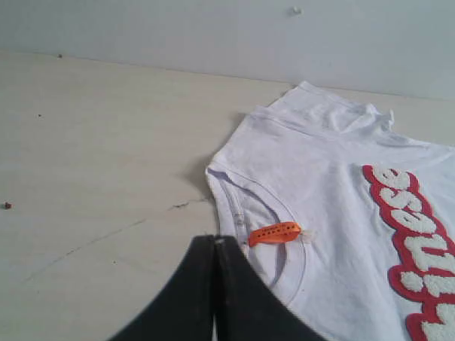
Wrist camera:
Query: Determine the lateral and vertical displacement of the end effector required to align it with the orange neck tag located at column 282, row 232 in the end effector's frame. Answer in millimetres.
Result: 62 right, then 107 down
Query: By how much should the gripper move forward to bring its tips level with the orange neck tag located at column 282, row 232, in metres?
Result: 0.196
